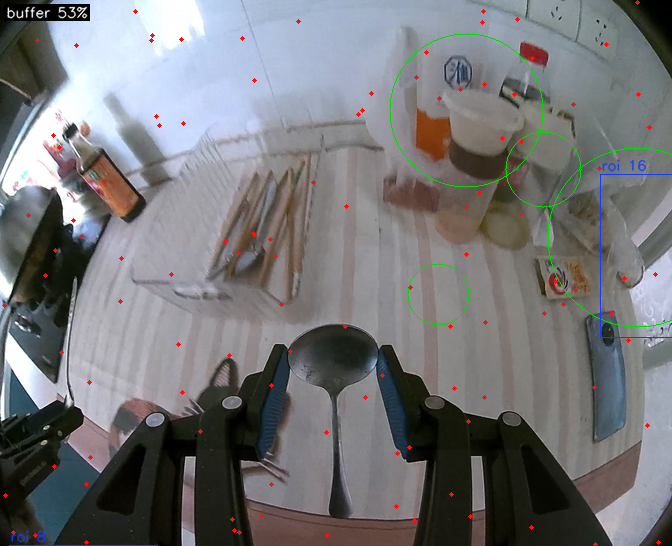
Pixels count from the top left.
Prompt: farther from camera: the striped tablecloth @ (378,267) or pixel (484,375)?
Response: The striped tablecloth @ (378,267) is the farther one.

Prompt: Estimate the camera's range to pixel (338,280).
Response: It's about 28.4 cm away.

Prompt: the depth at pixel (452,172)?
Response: Maybe 22.2 cm.

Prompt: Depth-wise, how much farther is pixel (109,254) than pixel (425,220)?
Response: Just about 6.2 cm.

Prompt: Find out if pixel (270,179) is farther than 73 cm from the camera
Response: no

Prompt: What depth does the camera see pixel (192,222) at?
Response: It's roughly 36.3 cm from the lens.

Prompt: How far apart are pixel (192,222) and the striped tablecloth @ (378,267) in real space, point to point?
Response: About 28.8 cm, straight-line.

